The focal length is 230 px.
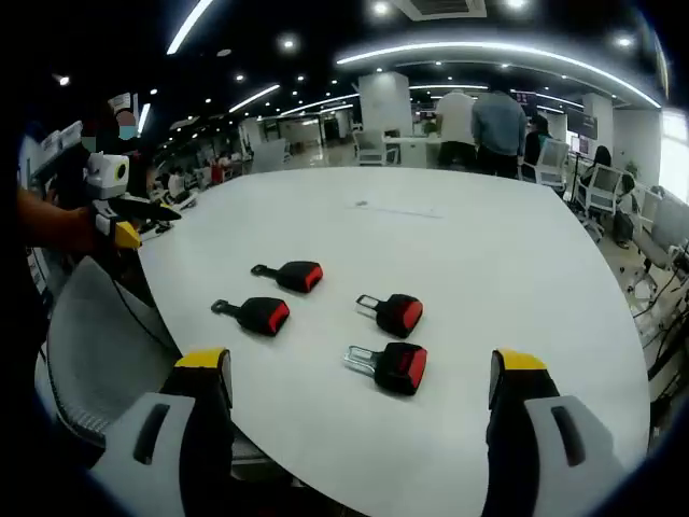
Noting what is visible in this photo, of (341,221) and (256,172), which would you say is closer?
(341,221)

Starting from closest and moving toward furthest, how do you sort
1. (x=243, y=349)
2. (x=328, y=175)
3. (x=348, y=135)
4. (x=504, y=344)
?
(x=504, y=344)
(x=243, y=349)
(x=328, y=175)
(x=348, y=135)

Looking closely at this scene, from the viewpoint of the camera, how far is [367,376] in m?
0.220

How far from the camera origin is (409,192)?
790 mm

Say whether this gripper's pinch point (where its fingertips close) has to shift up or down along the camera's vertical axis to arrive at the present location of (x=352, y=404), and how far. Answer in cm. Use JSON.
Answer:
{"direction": "down", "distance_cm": 9.0}

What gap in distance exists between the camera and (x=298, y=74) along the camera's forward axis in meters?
3.978

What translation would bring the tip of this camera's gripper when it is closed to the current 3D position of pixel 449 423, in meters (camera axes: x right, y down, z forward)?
(0.088, 0.100, 0.029)

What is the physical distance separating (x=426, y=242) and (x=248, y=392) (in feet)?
1.364

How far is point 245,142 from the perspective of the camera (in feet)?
16.700

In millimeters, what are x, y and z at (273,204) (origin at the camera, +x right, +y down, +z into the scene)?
(-308, -195, 847)

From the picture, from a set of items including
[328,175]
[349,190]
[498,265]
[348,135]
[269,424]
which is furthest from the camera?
[348,135]

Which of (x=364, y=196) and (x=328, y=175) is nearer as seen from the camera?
(x=364, y=196)

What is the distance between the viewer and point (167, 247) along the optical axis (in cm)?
64.8

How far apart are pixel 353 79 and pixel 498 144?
4440mm

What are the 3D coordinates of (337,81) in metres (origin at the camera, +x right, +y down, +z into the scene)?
(-0.357, -4.260, 4.439)

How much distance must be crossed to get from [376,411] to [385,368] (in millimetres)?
47

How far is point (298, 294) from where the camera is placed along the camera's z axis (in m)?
0.358

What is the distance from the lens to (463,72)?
359.7 cm

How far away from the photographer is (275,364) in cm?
24.3

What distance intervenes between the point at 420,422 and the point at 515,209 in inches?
26.69

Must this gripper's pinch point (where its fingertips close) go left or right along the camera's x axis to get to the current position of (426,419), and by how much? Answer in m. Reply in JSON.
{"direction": "right", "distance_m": 0.067}

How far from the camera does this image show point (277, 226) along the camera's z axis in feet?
2.074

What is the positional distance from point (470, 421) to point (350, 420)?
11.8 cm

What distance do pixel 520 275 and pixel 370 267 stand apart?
27.7 centimetres

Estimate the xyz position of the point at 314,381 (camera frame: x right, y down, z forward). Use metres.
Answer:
(-0.041, 0.142, 0.220)

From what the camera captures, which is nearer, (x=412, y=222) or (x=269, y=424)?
(x=269, y=424)

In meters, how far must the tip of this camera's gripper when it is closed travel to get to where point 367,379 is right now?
0.118
